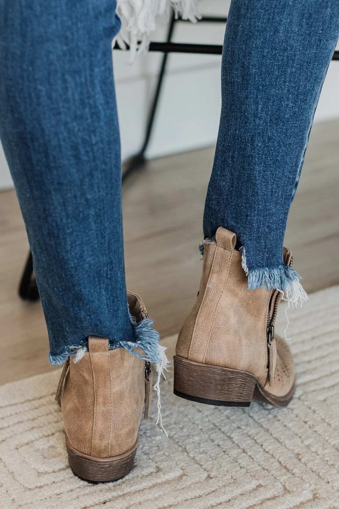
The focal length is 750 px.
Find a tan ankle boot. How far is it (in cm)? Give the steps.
Pixel: (104, 405)
Edge pixels: (92, 480), (128, 292)
Apparent span = √((128 − 92)² + (480 − 292)²) = 191 px
Real span ≈ 17.8 cm
Distance from the camera = focal length × real span ÷ apparent span = 750 × 17.8 ÷ 191 = 69.9 cm
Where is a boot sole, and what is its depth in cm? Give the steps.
Pixel: (221, 386)
Edge pixels: (174, 375), (290, 400)
Apparent span = √((290 − 174)² + (400 − 375)²) = 119 px
Real span ≈ 11.5 cm
Distance from the camera = focal length × real span ÷ apparent span = 750 × 11.5 ÷ 119 = 72.5 cm
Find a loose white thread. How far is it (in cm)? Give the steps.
Pixel: (157, 385)
Edge pixels: (161, 345), (166, 436)
Apparent span = √((166 − 161)² + (436 − 345)²) = 91 px
Real span ≈ 8.6 cm
Distance from the camera = focal length × real span ÷ apparent span = 750 × 8.6 ÷ 91 = 70.9 cm
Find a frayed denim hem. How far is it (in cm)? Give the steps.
Pixel: (141, 341)
Edge pixels: (49, 353), (167, 358)
Apparent span = √((167 − 49)² + (358 − 353)²) = 118 px
Real span ≈ 10.9 cm
Distance from the camera = focal length × real span ÷ apparent span = 750 × 10.9 ÷ 118 = 69.3 cm
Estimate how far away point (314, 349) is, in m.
0.906
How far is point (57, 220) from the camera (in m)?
0.598
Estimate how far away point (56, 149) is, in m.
0.576
